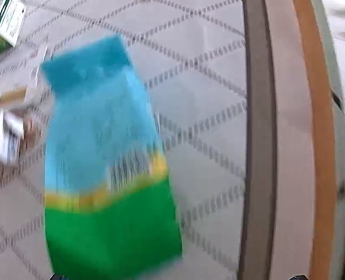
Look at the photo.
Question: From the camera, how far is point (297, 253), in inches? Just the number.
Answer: 6.0

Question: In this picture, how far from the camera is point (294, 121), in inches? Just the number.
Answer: 7.2

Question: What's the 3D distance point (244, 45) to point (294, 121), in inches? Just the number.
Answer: 3.2

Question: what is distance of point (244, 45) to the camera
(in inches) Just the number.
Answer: 8.3

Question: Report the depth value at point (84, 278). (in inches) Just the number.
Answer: 6.1

